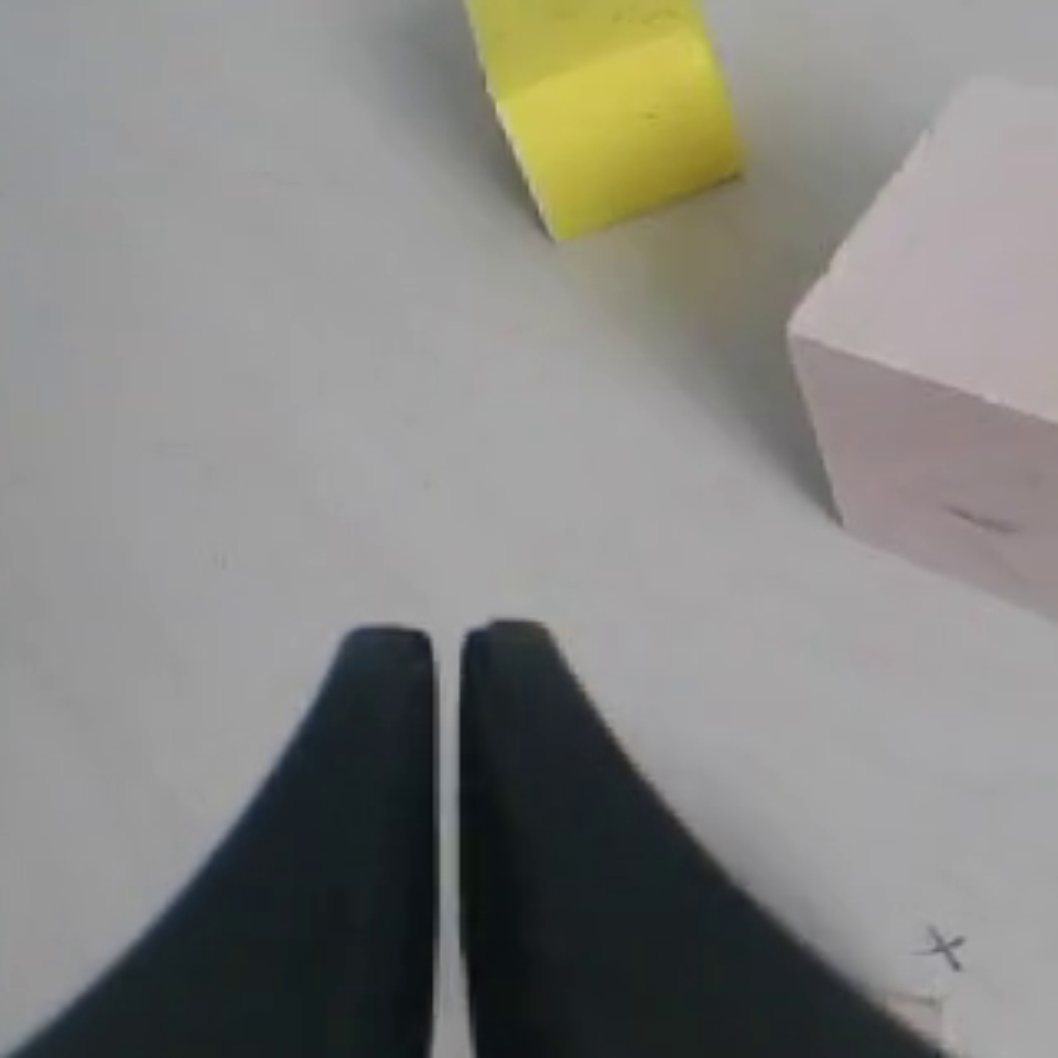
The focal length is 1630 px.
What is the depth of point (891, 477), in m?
0.36
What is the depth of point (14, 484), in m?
0.51
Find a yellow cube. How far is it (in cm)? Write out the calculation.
Position in the image: (606, 84)
Opposite edges: (501, 115), (705, 38)
Span in the image = sqrt((705 - 501)^2 + (115 - 38)^2) = 218 px
True span: about 5.9 cm
Depth = focal length * true span / span in the image = 1630 * 5.9 / 218 = 44.1 cm
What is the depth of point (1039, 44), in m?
0.47
